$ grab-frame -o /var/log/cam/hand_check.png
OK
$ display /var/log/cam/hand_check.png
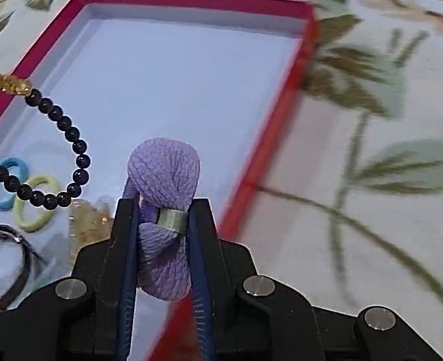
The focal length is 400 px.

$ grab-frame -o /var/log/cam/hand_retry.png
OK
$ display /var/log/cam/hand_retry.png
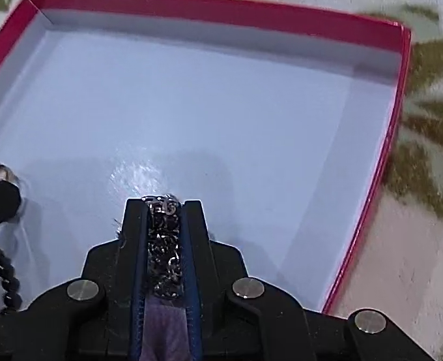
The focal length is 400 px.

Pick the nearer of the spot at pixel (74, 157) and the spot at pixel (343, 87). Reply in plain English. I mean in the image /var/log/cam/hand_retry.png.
Of the spot at pixel (74, 157) and the spot at pixel (343, 87), the lower depth value goes to the spot at pixel (343, 87).
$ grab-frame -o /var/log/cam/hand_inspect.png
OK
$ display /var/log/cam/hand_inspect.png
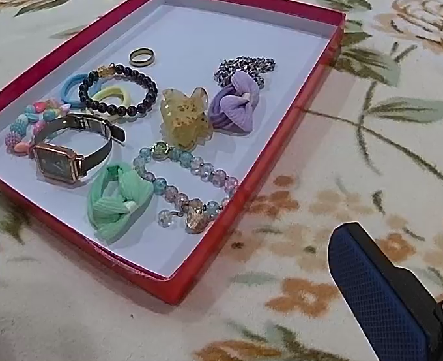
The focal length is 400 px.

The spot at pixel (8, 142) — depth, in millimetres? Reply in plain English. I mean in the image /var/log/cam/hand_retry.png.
Measured from the camera, the spot at pixel (8, 142) is 193 millimeters away.
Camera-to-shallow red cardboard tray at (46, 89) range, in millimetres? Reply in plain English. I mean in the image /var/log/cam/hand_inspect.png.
The distance from the camera to the shallow red cardboard tray at (46, 89) comes out to 319 millimeters.
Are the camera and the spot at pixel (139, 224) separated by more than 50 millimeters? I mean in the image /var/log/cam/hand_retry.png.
Yes.
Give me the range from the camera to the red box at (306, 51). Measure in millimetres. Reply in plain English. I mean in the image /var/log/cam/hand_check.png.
Measured from the camera, the red box at (306, 51) is 225 millimeters away.
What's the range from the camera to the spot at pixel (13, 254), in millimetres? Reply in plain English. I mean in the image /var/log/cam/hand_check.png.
Seen from the camera, the spot at pixel (13, 254) lies at a depth of 230 millimeters.
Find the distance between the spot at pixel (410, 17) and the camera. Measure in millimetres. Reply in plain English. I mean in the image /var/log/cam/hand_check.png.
The estimated depth of the spot at pixel (410, 17) from the camera is 224 millimeters.
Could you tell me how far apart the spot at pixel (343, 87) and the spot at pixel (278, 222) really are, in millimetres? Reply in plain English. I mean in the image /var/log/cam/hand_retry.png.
distance from the spot at pixel (343, 87) to the spot at pixel (278, 222) is roughly 57 millimeters
